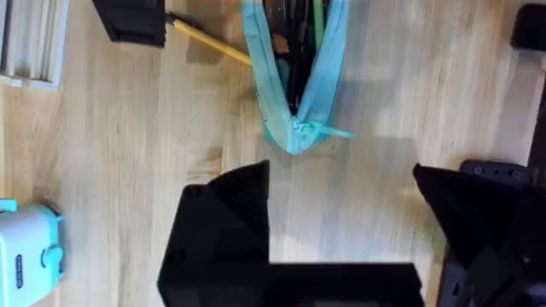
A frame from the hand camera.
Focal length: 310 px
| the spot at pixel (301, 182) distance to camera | 16 inches |
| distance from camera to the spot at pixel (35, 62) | 16 inches |
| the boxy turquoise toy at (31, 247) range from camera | 15 inches |
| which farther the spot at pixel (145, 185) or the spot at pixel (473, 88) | The spot at pixel (145, 185) |
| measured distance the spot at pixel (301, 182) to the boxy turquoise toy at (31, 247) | 14 inches |
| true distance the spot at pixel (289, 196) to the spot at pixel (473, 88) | 10 inches |
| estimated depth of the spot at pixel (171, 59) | 16 inches |
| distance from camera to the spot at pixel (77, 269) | 18 inches |
